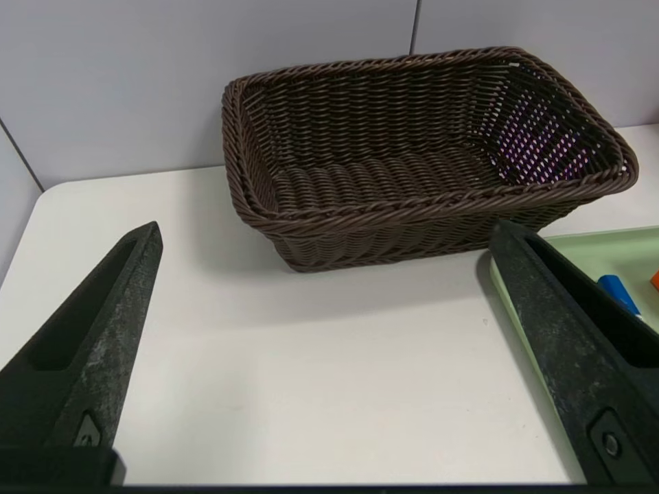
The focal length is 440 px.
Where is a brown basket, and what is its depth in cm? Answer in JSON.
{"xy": [389, 151], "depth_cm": 47.0}
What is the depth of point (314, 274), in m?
0.387
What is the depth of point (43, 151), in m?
0.460
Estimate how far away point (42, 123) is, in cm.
43.6
